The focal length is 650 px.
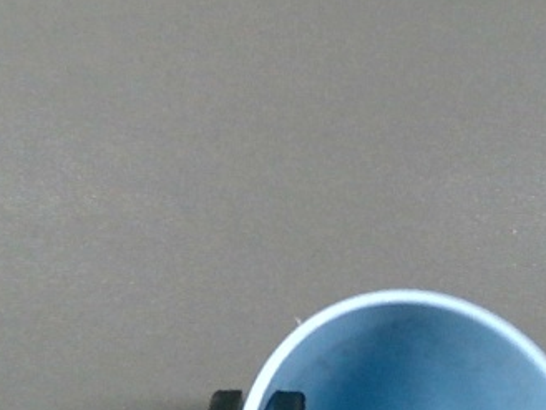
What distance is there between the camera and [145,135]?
0.28 meters

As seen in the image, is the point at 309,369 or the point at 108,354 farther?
the point at 108,354

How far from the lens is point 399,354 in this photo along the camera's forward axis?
0.18 metres

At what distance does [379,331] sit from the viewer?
0.18 meters

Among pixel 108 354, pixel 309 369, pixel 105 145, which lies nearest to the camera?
pixel 309 369

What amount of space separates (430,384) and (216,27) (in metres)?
0.18

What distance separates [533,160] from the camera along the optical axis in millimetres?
272

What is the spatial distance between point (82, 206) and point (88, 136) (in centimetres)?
3.0

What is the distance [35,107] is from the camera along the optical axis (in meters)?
0.28

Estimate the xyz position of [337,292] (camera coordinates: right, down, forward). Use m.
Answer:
(0.026, 0.035, 0.258)

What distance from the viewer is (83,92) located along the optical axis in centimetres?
27.9

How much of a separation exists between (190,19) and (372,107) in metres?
0.09

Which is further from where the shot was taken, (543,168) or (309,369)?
(543,168)

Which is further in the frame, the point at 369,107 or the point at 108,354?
the point at 369,107

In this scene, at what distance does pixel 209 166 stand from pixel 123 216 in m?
0.04

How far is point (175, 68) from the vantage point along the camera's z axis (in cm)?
28.2

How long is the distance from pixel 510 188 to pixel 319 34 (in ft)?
0.35

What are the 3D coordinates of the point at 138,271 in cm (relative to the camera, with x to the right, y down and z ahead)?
(-5.4, 2.7, 26.0)

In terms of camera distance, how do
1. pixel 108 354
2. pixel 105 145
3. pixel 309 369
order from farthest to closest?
pixel 105 145 > pixel 108 354 > pixel 309 369

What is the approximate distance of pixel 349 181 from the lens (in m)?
0.27

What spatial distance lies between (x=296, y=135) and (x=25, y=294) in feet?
0.42

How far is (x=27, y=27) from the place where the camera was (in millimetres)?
286

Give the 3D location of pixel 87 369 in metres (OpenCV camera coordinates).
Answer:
(-0.072, 0.064, 0.251)
